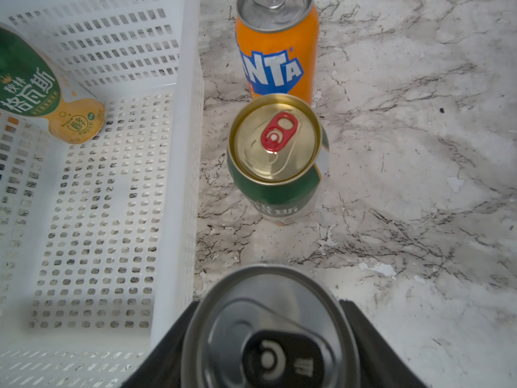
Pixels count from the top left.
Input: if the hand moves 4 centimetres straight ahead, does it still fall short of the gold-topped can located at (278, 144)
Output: yes
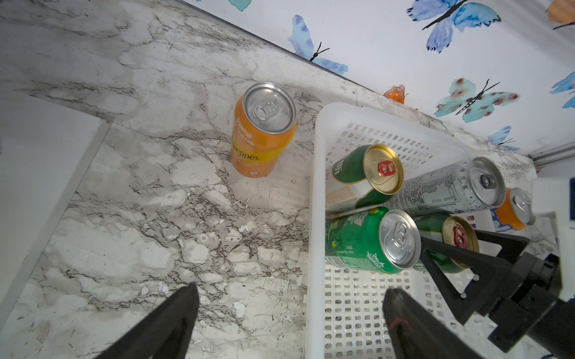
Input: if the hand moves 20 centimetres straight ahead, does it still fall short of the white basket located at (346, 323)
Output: no
